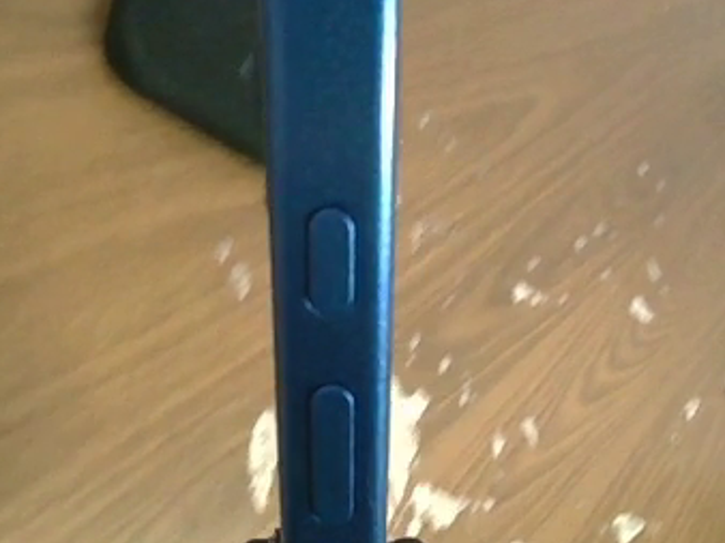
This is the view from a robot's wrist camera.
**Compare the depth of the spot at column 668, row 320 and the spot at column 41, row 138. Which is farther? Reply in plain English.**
From the camera's viewpoint, the farther of the spot at column 668, row 320 and the spot at column 41, row 138 is the spot at column 668, row 320.

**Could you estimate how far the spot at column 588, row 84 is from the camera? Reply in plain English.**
The spot at column 588, row 84 lies at roughly 46.2 cm from the camera.

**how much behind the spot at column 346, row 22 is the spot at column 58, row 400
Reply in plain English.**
The additional distance from the camera to the spot at column 58, row 400, beyond the spot at column 346, row 22, is 14.6 cm.

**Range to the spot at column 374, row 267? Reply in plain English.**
The spot at column 374, row 267 lies at roughly 6.1 cm from the camera.

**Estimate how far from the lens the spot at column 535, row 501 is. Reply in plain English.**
From where the picture was taken, the spot at column 535, row 501 is about 34.1 cm away.

